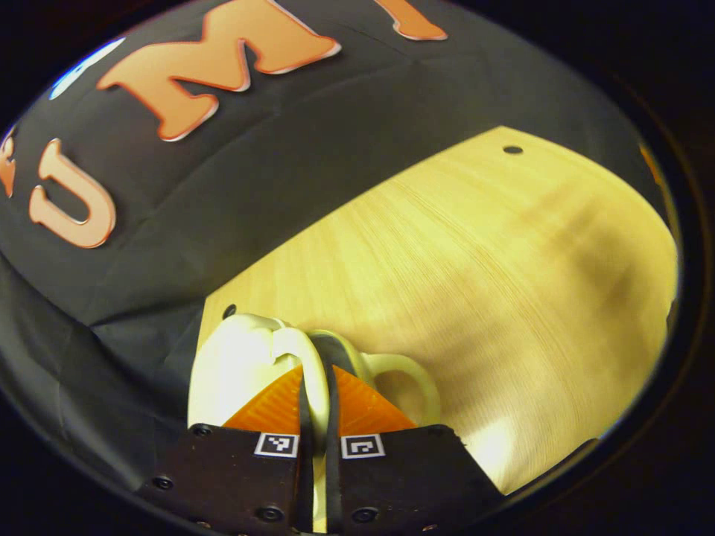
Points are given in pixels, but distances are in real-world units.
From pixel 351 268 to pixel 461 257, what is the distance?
0.585 ft

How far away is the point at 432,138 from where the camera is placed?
443 millimetres

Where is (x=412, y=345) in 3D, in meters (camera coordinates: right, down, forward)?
(0.069, 0.106, 0.272)

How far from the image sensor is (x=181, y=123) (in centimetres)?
22.9

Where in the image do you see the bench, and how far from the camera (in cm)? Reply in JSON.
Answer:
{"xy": [477, 282], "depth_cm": 28.1}

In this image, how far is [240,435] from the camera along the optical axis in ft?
0.183

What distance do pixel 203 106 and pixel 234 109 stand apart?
52 mm

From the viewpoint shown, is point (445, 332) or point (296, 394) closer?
point (296, 394)

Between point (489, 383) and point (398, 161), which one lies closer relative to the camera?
point (489, 383)

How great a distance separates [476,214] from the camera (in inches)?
13.43

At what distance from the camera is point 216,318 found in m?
0.487

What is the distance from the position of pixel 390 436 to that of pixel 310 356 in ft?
0.244

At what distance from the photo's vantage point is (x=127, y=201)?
273mm

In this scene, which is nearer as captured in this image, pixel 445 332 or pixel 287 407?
pixel 287 407

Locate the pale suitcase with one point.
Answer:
(232,365)

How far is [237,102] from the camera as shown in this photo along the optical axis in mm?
251

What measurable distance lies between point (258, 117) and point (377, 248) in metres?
0.322

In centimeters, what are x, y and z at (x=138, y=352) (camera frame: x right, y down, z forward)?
(-74.8, 34.1, 51.3)

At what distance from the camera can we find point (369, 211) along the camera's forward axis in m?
0.460
